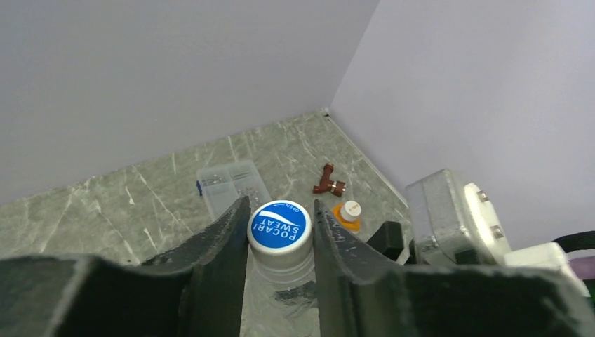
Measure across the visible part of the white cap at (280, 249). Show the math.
Real size: about 3.9 cm
Edges: (278, 200), (282, 283)
Size in pixels = sqrt((282 - 278)^2 + (283 - 200)^2) = 83 px
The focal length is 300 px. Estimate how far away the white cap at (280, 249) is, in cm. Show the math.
Depth = focal length * real size / size in pixels = 300 * 3.9 / 83 = 14.1 cm
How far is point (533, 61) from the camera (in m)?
0.57
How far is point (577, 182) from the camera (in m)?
0.58
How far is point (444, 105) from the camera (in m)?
0.72
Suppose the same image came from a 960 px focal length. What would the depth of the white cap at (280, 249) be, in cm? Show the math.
Depth = focal length * real size / size in pixels = 960 * 3.9 / 83 = 45.1 cm
